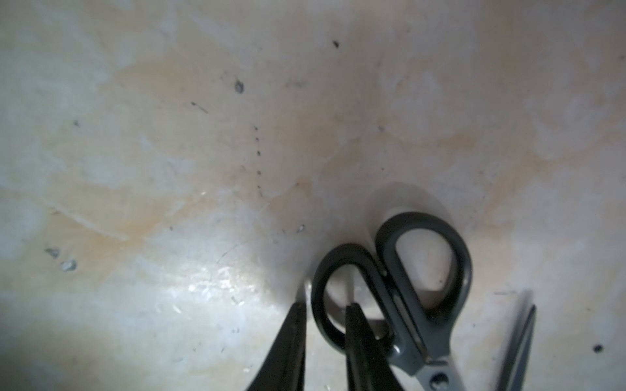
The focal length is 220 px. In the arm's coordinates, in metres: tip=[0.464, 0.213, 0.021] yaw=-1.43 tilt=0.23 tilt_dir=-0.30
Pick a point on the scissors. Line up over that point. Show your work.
Scissors: at (414, 345)
Spot straight below the gripper: (319, 317)
Gap right in the picture: about 0.043 m
Gap up in the picture: about -0.015 m
Picture right, in the arm's axes = (cos(yaw), sin(yaw)) = (cos(-1.43), sin(-1.43)) = (0.140, -0.990)
Picture up, in the arm's axes = (-sin(yaw), cos(yaw)) = (0.990, 0.140)
Move = gap right * picture right + gap up * picture up = 0.043 * (0.140, -0.990) + (-0.015) * (0.990, 0.140) = (-0.009, -0.045) m
New position = tip + move = (0.464, 0.213) + (-0.009, -0.045) = (0.455, 0.168) m
Length of the move = sqrt((-0.009)^2 + (-0.045)^2) = 0.046 m
Lined up before the move (within 0.02 m)? 0.046 >= 0.02, so no
